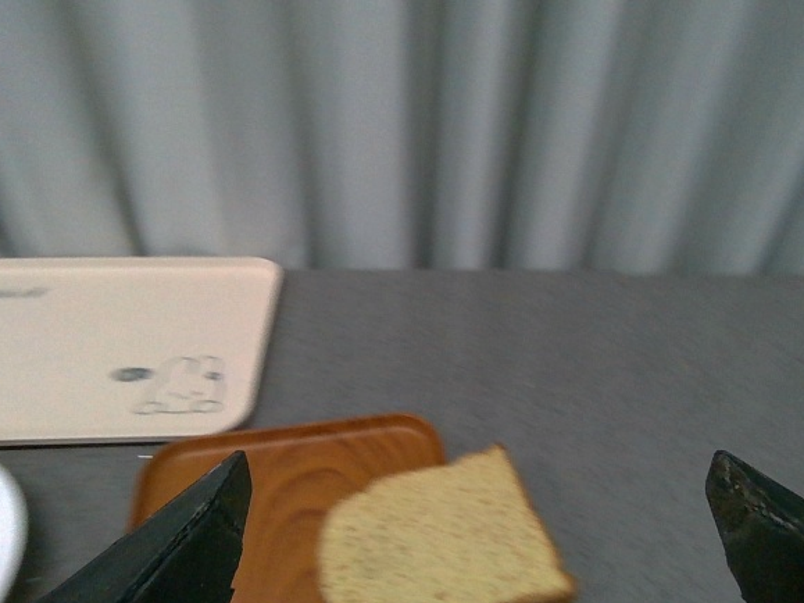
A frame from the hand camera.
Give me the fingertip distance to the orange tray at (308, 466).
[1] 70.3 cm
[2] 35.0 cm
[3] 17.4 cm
2

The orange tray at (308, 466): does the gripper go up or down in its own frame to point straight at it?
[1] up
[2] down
2

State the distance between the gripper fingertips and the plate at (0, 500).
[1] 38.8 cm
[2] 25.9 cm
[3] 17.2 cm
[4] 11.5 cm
1

